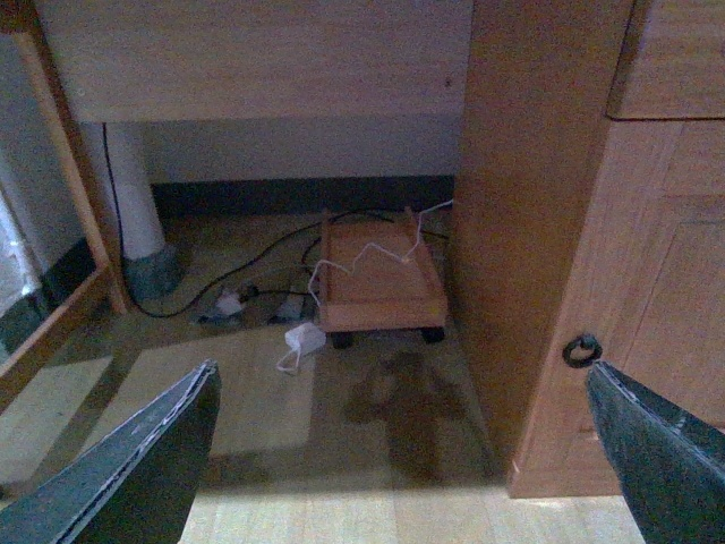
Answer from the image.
- depth of the surface at x=608, y=241
Report lengths in inches.
- 16.3 in
- How far apart are the surface at x=631, y=393 and the white pipe @ x=130, y=214 in real space, point to point? Report lengths in inches.
- 41.9 in
- Is the surface at x=346, y=476 located more distant from the camera compared to the white pipe @ x=130, y=214? (Y/N)
- N
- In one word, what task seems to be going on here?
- Unclear
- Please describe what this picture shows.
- A dim view under a wooden desk shows a low wooden tray on casters, loose cables and plugs on a wood floor, and a wooden cabinet on the right, with two dark gripper fingers in the foreground.
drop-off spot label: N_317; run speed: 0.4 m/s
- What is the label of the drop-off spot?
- N_317
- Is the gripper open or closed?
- It is open
